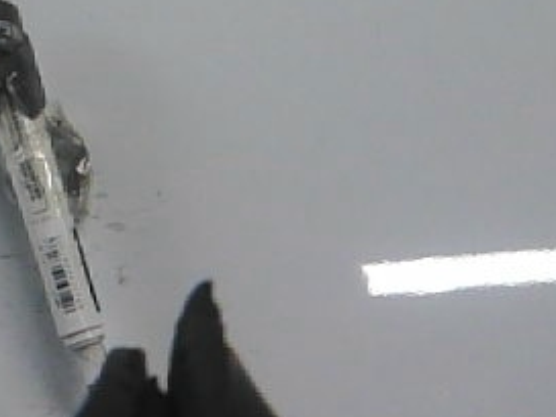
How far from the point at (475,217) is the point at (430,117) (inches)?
1.5

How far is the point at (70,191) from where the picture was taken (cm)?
32.6

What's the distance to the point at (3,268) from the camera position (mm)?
328

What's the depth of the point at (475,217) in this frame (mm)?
344

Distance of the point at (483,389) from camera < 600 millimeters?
Yes

